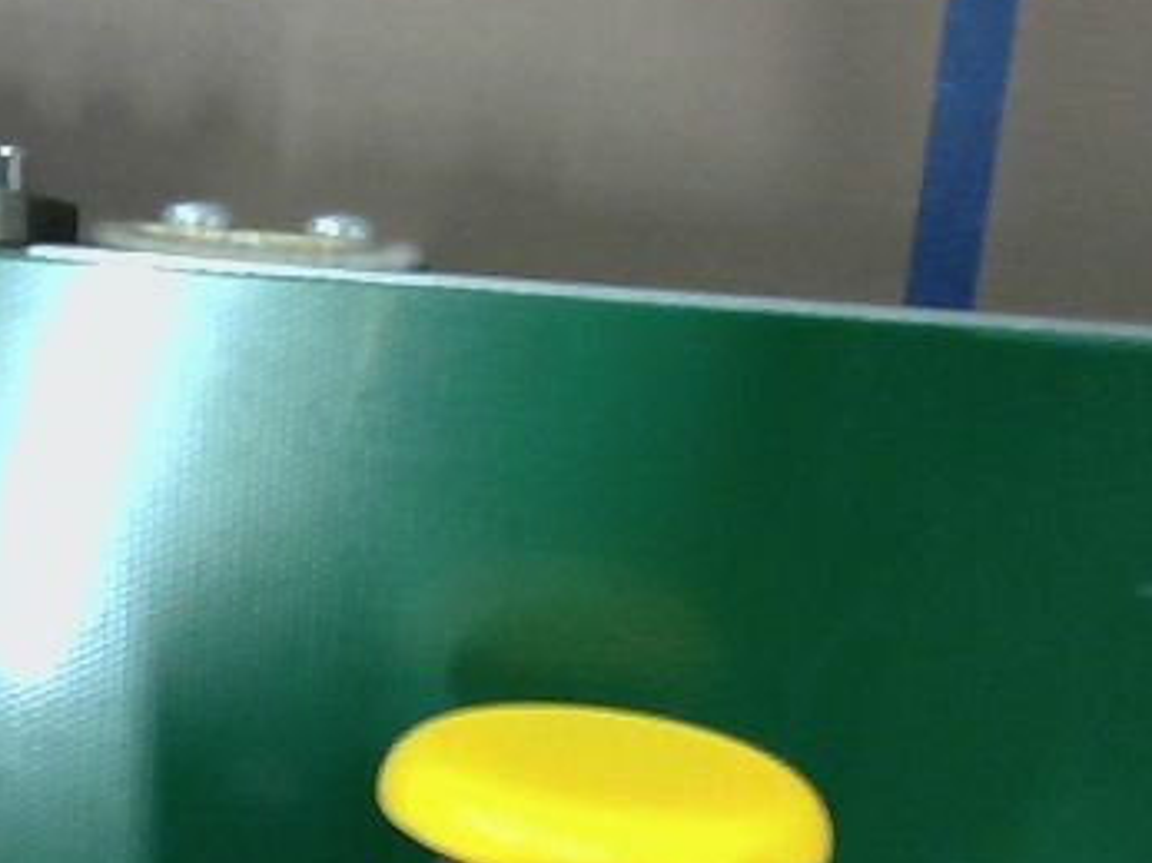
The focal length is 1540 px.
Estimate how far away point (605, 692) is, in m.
0.160
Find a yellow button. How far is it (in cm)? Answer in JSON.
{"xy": [605, 804], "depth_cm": 13.8}
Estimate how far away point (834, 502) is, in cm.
15.7
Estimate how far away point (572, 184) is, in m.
0.217
